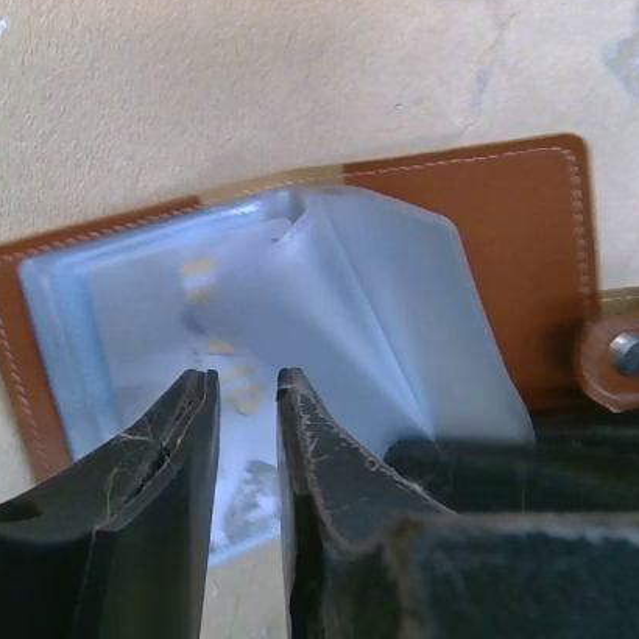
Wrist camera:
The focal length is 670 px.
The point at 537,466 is 3 in above the table.
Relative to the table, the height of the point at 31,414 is 0 in.
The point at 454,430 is 2 in above the table.
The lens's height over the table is 6 in.
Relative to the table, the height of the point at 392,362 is 2 in.
